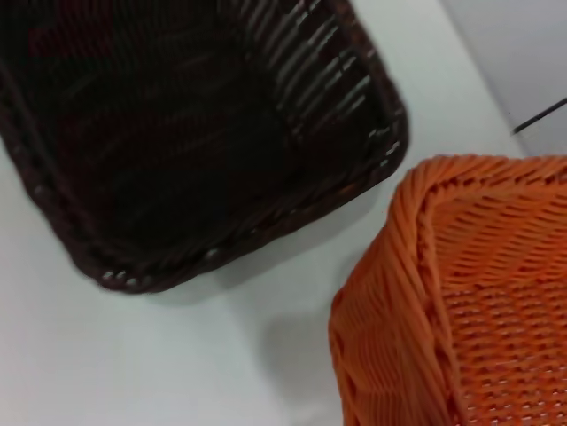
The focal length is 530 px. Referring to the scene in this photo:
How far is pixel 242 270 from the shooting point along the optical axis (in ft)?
1.156

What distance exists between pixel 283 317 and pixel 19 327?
0.154 meters

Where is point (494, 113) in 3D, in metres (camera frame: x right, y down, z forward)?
(0.188, -0.092, 0.495)

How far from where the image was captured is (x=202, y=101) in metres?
0.377

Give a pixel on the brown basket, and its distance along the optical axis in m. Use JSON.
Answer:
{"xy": [178, 133], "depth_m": 0.363}

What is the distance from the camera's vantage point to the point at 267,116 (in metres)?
0.392

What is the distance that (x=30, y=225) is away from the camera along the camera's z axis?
31.2cm

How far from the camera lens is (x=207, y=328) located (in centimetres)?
33.4

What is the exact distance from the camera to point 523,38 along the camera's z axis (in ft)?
1.544

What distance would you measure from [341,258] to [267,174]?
0.260ft

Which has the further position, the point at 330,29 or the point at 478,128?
the point at 478,128

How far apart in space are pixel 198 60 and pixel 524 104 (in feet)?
0.993

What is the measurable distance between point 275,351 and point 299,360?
0.64 inches

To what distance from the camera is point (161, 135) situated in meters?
0.359

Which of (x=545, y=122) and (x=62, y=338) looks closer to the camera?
(x=62, y=338)

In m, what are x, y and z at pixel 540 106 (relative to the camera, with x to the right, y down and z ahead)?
(0.227, -0.098, 0.489)

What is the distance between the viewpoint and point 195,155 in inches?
14.29
